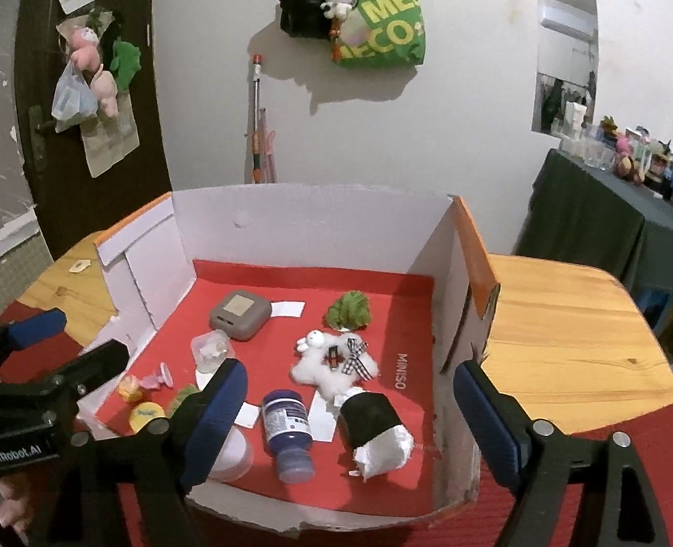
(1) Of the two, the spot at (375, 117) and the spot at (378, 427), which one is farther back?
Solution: The spot at (375, 117).
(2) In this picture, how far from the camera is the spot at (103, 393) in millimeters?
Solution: About 181 mm.
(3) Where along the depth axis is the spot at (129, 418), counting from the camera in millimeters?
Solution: About 168 mm.
